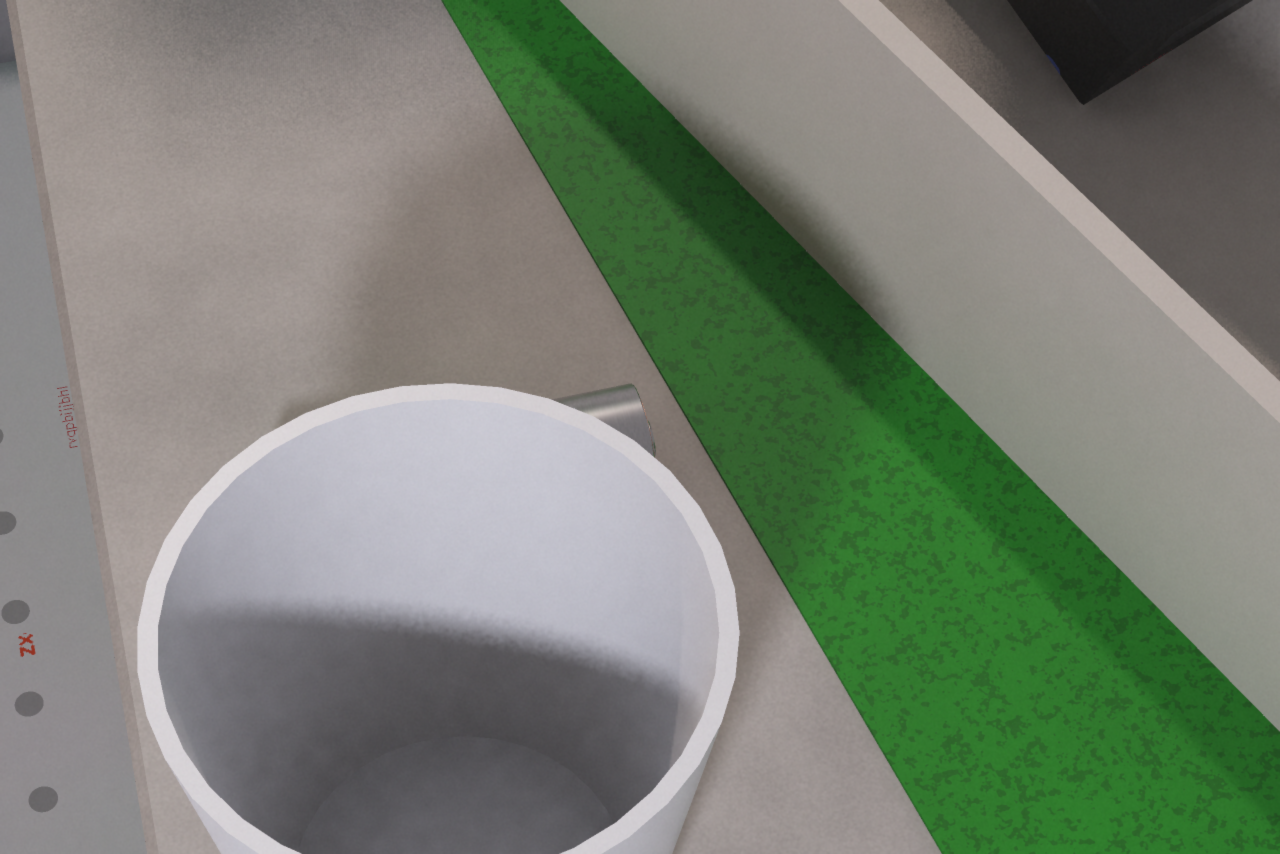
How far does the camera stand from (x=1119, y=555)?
62.6cm

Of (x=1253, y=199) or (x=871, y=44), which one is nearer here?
(x=871, y=44)

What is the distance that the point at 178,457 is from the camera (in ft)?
2.108

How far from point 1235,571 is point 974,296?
6.9cm

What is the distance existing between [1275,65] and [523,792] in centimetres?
21.7

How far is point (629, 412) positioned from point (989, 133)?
84 mm

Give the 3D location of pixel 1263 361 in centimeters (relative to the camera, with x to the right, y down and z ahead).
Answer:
(11.5, -1.2, 65.1)

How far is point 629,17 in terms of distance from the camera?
0.680 m

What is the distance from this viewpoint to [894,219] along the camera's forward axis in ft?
2.069

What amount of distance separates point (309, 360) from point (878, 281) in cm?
10.7

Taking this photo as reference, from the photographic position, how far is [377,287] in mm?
665

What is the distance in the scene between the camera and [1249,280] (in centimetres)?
66.1

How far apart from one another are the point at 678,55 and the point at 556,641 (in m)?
0.141

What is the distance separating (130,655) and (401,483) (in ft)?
0.283

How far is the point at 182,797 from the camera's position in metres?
0.603

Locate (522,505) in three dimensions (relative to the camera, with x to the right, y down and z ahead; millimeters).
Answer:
(-19, 13, 560)

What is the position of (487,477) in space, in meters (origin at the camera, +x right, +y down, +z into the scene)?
(-0.024, 0.008, 0.557)

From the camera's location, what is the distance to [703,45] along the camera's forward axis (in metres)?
0.659

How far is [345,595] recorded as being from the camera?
571 millimetres

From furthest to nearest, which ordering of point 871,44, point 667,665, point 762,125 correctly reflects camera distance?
point 762,125 → point 871,44 → point 667,665

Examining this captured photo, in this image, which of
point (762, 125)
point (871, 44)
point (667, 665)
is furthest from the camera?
point (762, 125)
